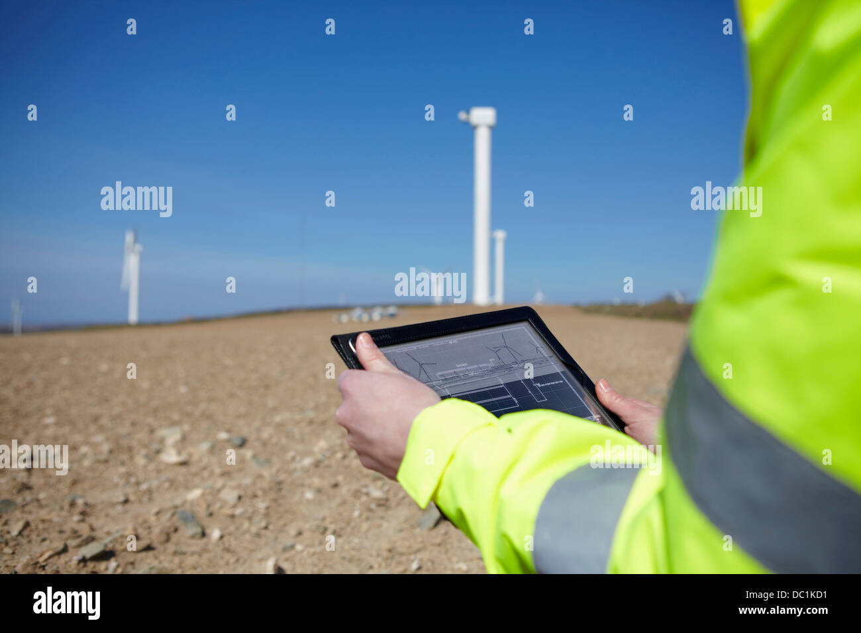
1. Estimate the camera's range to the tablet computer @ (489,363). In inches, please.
Estimated at 23.4 in.
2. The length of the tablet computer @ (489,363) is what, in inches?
It's 9.1 in long.
